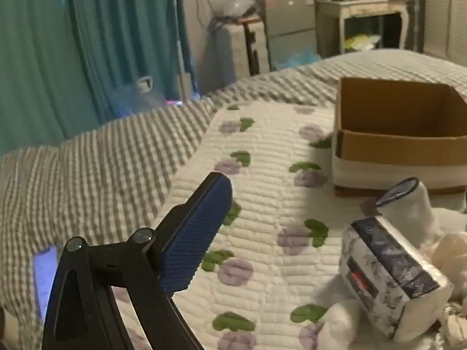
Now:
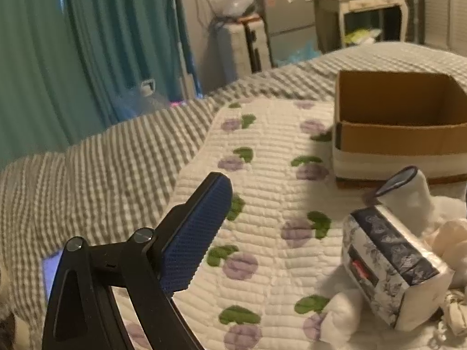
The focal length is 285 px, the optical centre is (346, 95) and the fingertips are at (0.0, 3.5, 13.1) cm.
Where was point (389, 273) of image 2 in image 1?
[389, 285]
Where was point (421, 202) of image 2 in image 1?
[421, 214]
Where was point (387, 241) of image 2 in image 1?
[388, 253]
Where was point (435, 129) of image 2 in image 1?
[436, 140]
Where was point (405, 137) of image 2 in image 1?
[406, 148]
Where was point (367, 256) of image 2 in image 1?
[367, 268]
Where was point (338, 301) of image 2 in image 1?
[335, 311]
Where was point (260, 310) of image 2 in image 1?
[255, 317]
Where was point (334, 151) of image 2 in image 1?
[334, 159]
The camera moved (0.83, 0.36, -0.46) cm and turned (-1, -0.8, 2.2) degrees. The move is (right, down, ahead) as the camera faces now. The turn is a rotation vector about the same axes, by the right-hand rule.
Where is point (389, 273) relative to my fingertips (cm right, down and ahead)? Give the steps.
In image 1: (389, 285)
Lens distortion: too large to triangulate
Estimated depth ≈ 20.0 cm
Right of the camera ≈ 3.6 cm
Down from the camera ≈ 14.7 cm
Offset = (right, down, depth) - fingertips = (3.6, 14.7, 20.0) - (0.0, 3.5, 13.1) = (3.6, 11.2, 6.9) cm
Is that point where the fingertips would close? no
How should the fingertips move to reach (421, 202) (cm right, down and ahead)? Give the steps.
In image 1: (421, 214)
Lens distortion: too large to triangulate
Estimated depth ≈ 29.6 cm
Right of the camera ≈ 8.4 cm
Down from the camera ≈ 12.1 cm
Offset = (right, down, depth) - fingertips = (8.4, 12.1, 29.6) - (0.0, 3.5, 13.1) = (8.4, 8.6, 16.5) cm
Is that point where the fingertips would close? no
